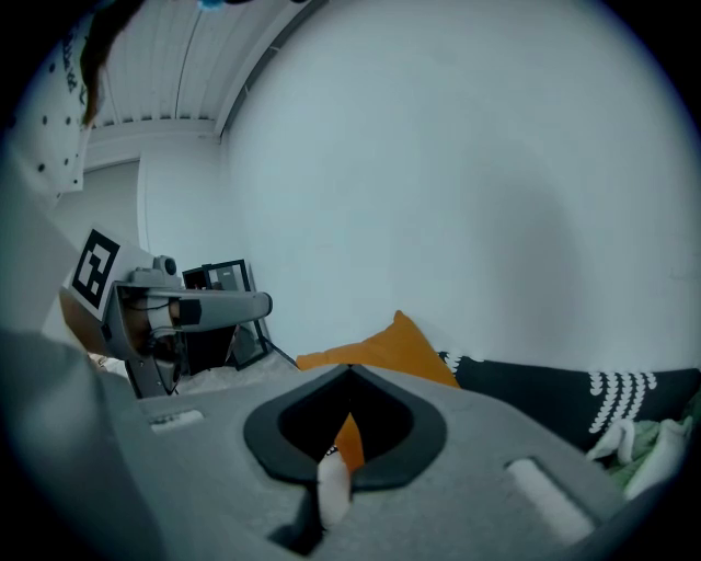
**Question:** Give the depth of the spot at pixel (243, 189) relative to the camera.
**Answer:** Its depth is about 118.1 centimeters.

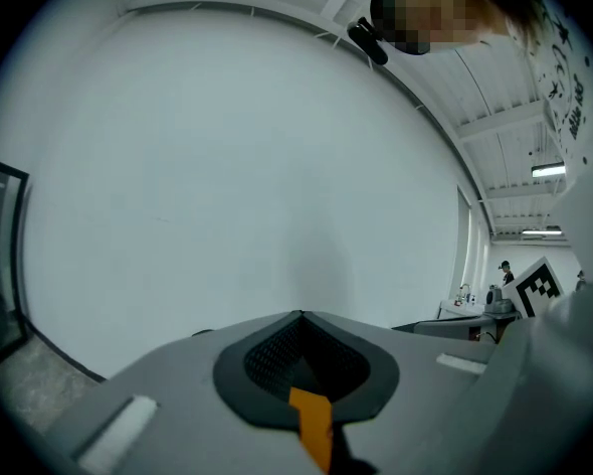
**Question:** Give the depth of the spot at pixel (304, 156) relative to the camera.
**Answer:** Its depth is about 61.8 centimeters.

